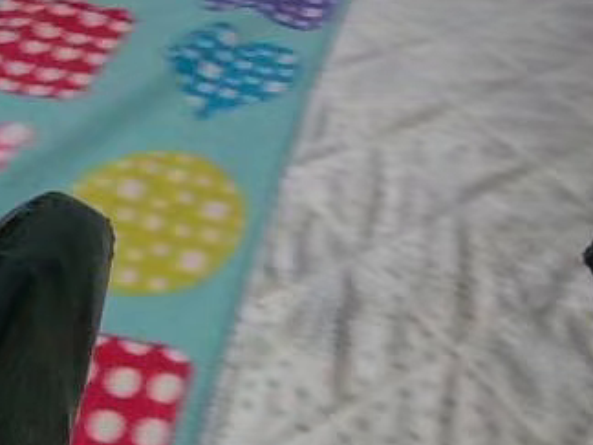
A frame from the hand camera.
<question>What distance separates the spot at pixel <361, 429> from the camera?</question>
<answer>approximately 465mm</answer>
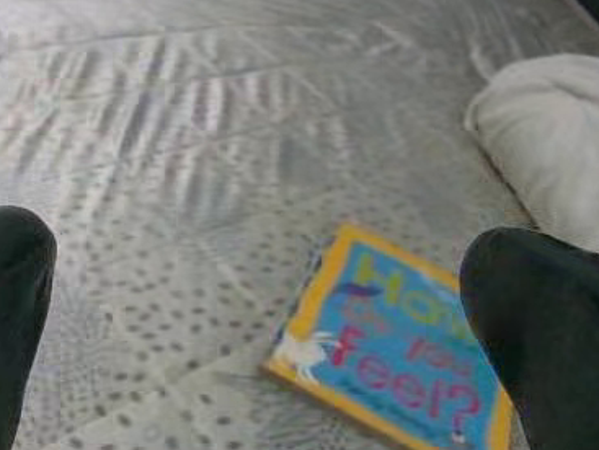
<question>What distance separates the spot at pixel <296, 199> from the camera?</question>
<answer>approximately 615mm</answer>
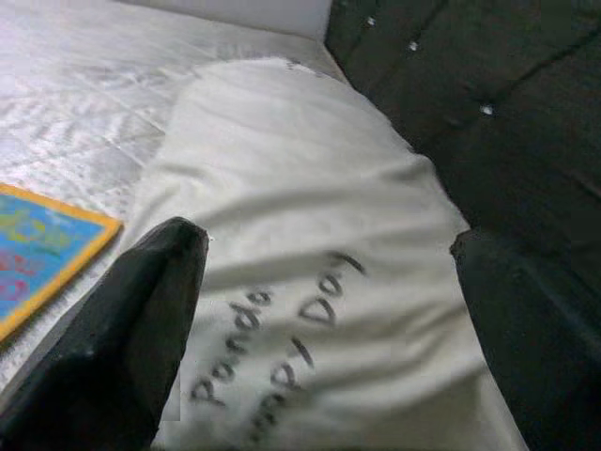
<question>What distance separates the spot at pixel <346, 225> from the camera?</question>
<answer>approximately 291mm</answer>
